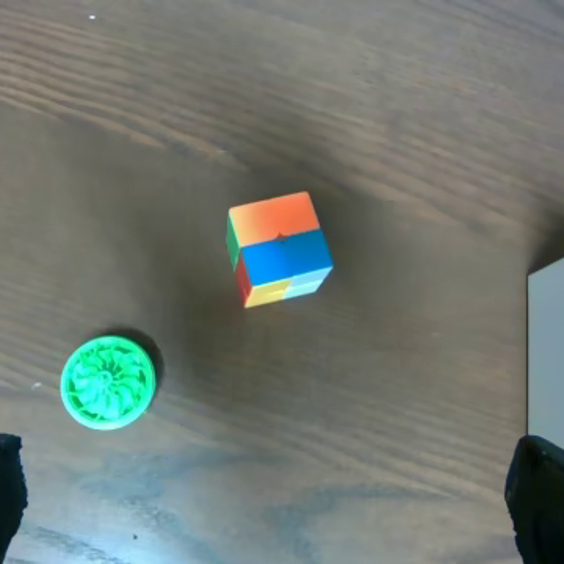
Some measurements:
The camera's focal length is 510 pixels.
From the end effector fingertips to the green round toy seen at 107,376 it is 0.206 m.
The multicoloured cube seen at 278,248 is positioned to the gripper's right.
The fingertips would come level with the multicoloured cube seen at 278,248 after a forward move of 0.198 m.
